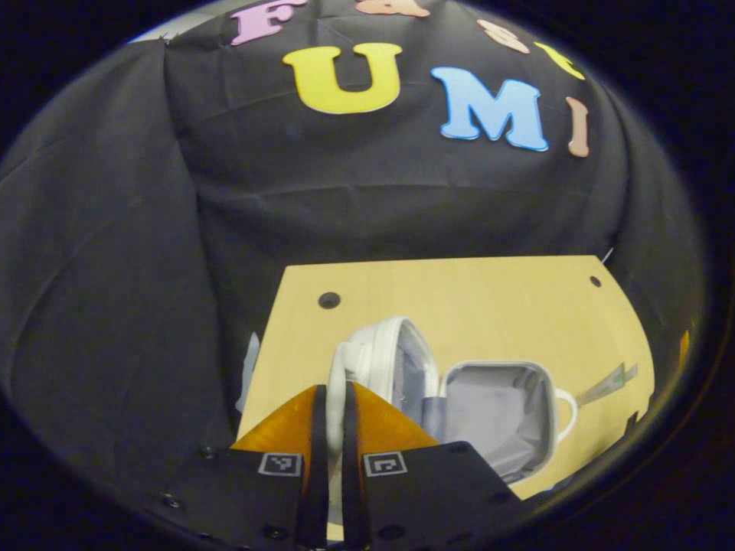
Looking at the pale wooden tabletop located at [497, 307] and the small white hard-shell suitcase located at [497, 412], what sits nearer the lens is the small white hard-shell suitcase.
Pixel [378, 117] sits 662 millimetres from the camera.
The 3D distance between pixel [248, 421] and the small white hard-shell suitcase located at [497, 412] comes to 547 millimetres.
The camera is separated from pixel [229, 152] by 736 millimetres.
